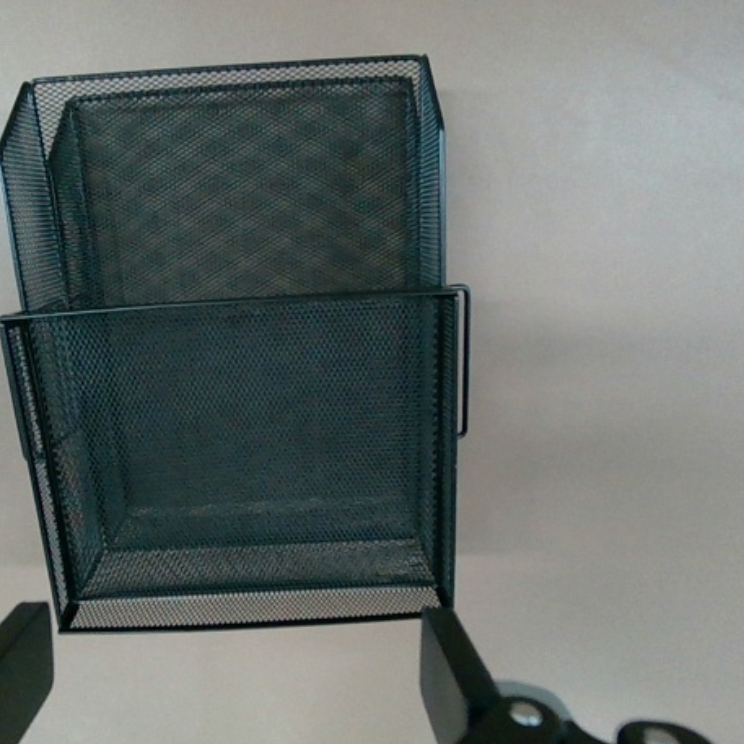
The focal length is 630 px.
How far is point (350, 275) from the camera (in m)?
0.479
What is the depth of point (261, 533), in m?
0.517
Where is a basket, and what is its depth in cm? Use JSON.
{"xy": [241, 459], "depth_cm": 51.5}
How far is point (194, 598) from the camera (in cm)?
41.0
